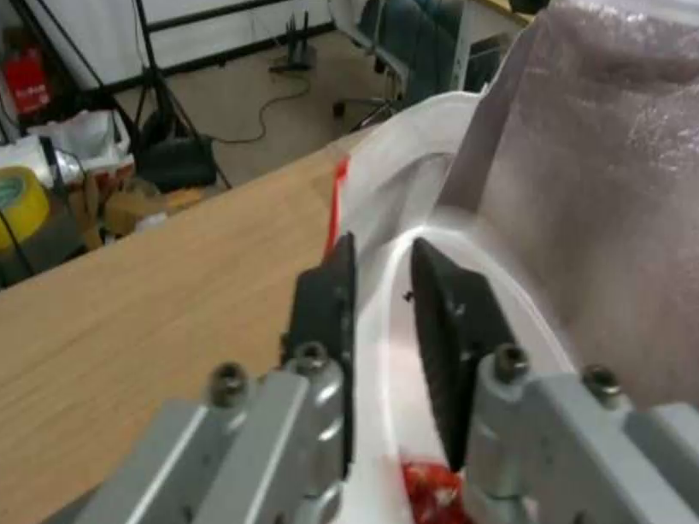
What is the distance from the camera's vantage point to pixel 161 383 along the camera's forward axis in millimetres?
440

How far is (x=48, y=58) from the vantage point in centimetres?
203.0

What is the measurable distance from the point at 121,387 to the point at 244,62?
2.672m

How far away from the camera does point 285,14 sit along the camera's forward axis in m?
2.945

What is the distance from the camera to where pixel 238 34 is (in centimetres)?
283.4

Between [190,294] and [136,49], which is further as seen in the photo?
[136,49]

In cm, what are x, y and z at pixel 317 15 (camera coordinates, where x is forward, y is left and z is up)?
(306.6, 23.6, 135.6)

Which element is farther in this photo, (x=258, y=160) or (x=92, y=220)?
(x=258, y=160)

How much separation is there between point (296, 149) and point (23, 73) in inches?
51.86

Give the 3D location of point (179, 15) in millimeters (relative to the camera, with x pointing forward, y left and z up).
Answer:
(2608, 1067, 1160)

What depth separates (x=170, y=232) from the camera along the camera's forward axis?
0.583 metres

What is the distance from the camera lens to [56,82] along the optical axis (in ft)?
6.755

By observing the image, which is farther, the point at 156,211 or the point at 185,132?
the point at 185,132

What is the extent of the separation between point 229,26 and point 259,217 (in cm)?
252.8

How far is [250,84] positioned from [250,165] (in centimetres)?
72.0

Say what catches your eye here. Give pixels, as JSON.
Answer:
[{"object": "bowl", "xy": [400, 389]}, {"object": "bag", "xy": [640, 209]}]

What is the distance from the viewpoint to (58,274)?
0.527 metres

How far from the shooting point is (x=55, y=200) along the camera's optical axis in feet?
2.708
